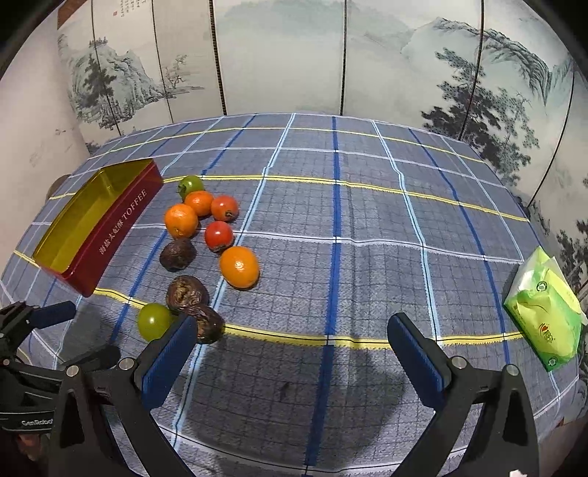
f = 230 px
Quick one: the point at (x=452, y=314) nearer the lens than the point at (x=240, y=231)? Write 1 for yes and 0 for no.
1

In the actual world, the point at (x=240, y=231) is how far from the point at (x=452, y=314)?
Approximately 24.5 centimetres

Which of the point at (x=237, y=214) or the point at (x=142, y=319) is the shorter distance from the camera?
The point at (x=142, y=319)

